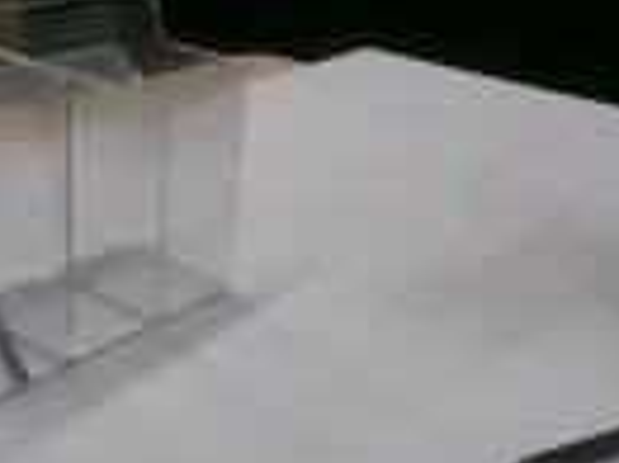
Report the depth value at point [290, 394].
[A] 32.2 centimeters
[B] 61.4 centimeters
A
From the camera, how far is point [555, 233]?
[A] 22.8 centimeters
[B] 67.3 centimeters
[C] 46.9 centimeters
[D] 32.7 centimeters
C
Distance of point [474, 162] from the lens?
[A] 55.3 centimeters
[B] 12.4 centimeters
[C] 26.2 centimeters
A
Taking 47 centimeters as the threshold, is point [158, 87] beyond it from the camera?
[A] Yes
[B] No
B
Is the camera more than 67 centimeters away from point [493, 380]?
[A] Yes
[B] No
B
